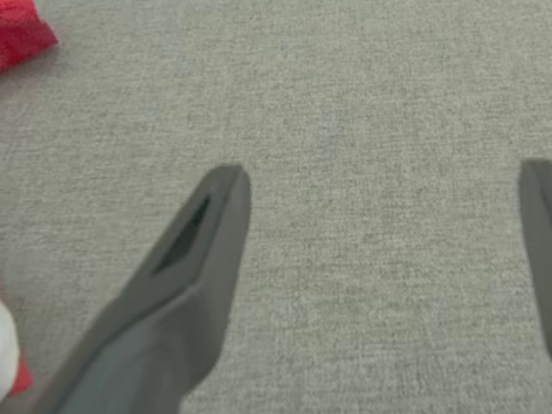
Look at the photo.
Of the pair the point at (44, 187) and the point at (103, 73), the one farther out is the point at (103, 73).
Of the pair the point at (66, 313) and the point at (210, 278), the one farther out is the point at (66, 313).
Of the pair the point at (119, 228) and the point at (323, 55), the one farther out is the point at (323, 55).
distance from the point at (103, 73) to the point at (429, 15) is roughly 5.3 inches
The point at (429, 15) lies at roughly 10.8 inches from the camera.
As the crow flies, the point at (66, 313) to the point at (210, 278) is 4.8 inches.
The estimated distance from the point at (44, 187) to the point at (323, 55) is 4.4 inches.
